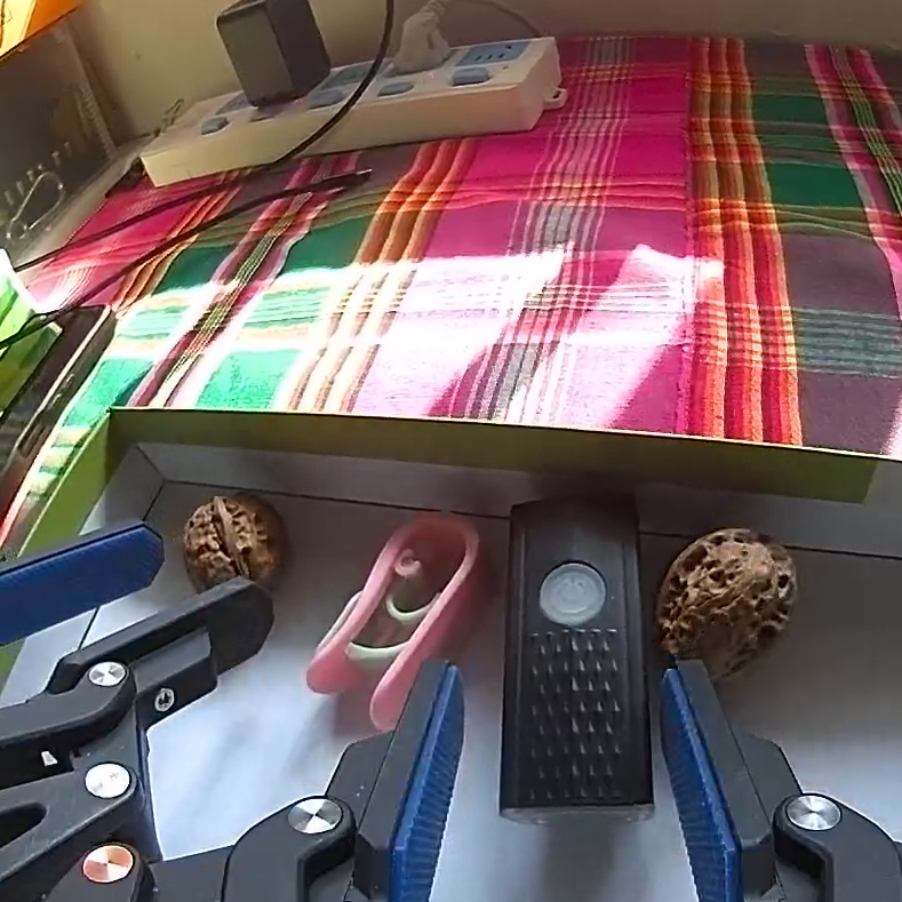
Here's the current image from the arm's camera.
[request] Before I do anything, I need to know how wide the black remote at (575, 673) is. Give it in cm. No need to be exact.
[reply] 3 centimeters
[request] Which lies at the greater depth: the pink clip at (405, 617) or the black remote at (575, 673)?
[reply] The pink clip
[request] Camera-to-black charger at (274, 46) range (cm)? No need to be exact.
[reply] 30 centimeters
